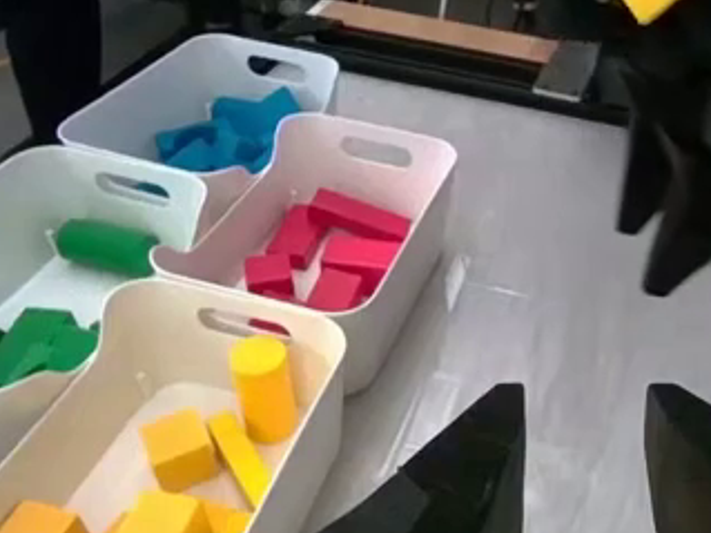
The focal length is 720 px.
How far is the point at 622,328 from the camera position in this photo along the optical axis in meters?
0.493

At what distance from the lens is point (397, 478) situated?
0.075 m

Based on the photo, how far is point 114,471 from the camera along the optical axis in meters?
0.428

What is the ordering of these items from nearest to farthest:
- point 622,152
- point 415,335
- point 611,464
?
point 611,464, point 415,335, point 622,152

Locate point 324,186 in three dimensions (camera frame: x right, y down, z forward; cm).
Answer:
(-2.2, -6.3, 59.0)

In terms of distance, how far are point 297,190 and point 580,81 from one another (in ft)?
1.124

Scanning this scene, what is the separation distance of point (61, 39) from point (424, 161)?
4.893 feet

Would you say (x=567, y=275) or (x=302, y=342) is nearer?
(x=302, y=342)

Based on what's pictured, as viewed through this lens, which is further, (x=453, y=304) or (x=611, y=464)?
(x=453, y=304)

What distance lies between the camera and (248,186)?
1.760ft

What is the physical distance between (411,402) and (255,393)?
0.103 metres

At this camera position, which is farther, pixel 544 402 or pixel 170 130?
pixel 170 130

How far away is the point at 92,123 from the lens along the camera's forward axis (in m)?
0.585

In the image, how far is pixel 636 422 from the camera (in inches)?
16.90

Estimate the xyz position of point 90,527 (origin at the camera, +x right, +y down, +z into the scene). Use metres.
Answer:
(-0.135, 0.136, 0.403)

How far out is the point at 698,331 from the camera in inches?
19.14

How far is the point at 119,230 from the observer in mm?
551

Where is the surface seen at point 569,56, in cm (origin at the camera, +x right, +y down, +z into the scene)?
(23.4, -23.1, 77.3)

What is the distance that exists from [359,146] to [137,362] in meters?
0.229

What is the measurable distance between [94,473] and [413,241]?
0.736 ft

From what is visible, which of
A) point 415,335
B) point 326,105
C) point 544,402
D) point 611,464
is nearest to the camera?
point 611,464

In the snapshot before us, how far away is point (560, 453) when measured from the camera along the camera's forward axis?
41.7 cm
